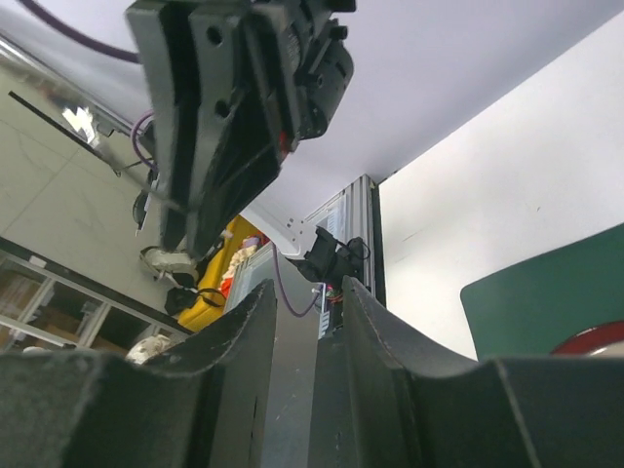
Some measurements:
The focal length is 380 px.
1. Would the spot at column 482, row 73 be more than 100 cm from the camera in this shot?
no
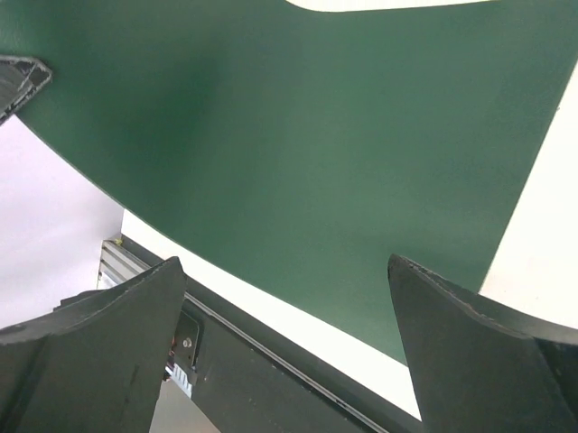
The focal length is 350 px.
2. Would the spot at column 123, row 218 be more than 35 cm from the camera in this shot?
yes
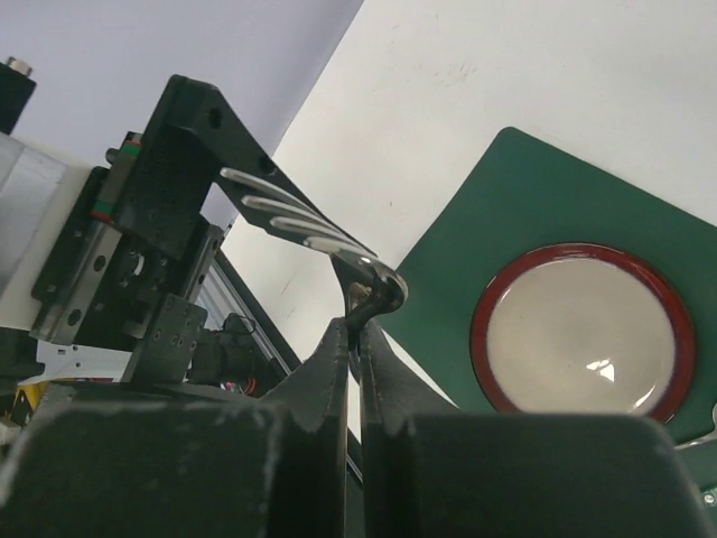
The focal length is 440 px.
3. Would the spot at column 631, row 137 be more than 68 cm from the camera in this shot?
no
